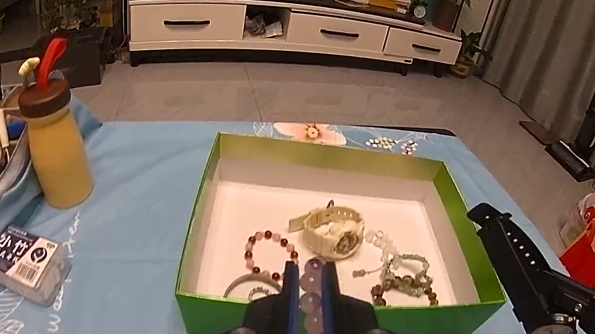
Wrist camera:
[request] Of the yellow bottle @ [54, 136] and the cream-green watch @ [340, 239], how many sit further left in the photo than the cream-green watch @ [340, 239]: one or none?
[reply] one
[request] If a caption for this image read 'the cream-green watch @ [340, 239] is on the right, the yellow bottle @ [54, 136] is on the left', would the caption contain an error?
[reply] no
